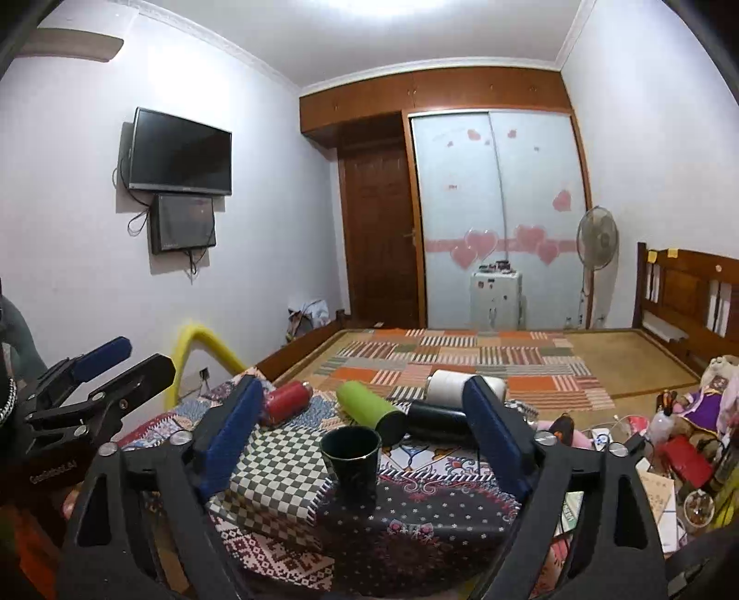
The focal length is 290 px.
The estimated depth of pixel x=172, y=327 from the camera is 1227 millimetres.
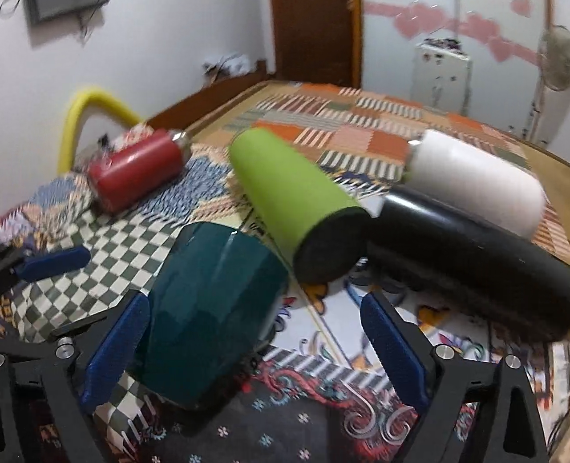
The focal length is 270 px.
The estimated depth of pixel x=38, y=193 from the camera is 395 millimetres.
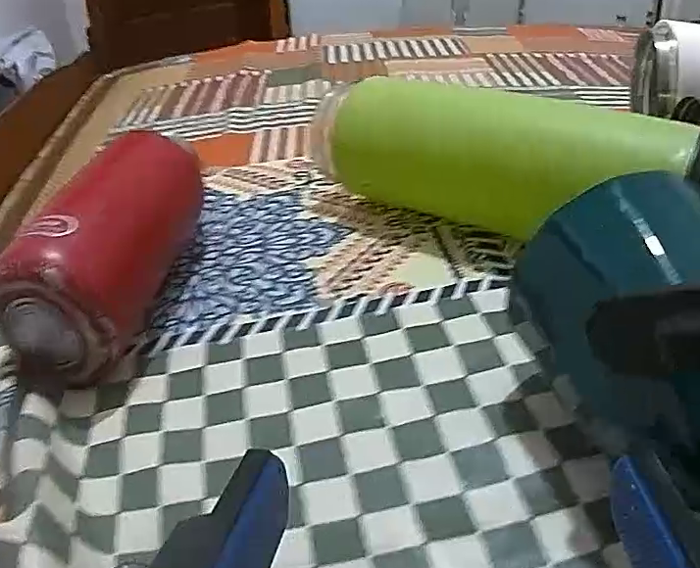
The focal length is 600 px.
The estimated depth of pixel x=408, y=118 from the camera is 250 millimetres.
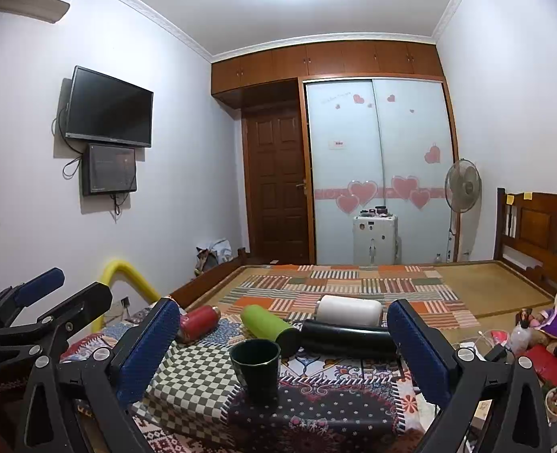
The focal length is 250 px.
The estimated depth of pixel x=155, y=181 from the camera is 1687 millimetres.
